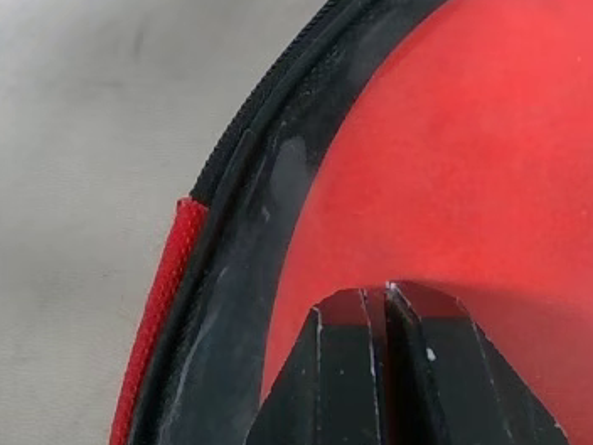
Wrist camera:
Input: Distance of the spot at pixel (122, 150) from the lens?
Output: I'd say 13.8 cm.
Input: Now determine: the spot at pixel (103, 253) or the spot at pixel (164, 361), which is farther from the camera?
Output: The spot at pixel (103, 253) is deeper.
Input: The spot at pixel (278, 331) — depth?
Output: Estimated at 10.0 cm.
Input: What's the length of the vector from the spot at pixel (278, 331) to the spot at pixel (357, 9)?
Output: Roughly 5.8 cm in a straight line.
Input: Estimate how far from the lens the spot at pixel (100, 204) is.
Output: 13.3 cm.
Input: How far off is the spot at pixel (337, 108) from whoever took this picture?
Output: It's 11.4 cm away.
